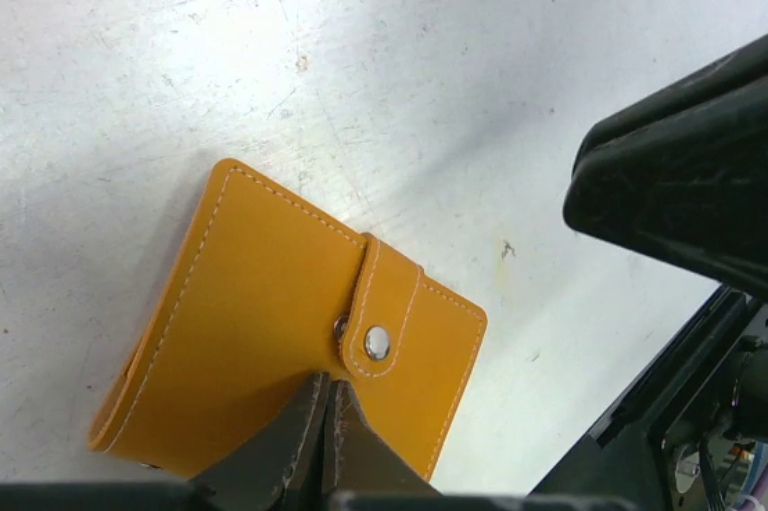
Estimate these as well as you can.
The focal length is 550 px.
Checking alignment with the small metal stud near (379, 337): does the arm go left or right? -> right
How much farther forward along the gripper's axis is the small metal stud near (379, 337) than the fingertips (cm)? Leave out the unit. -> 1.5
